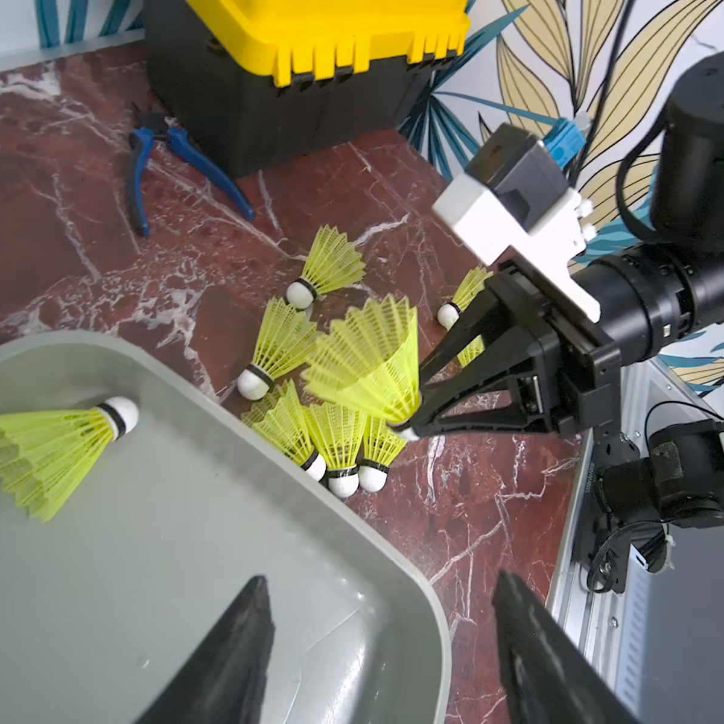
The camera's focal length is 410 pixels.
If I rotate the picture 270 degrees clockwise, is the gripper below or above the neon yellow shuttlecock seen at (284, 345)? above
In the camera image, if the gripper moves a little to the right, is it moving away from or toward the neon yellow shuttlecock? away from
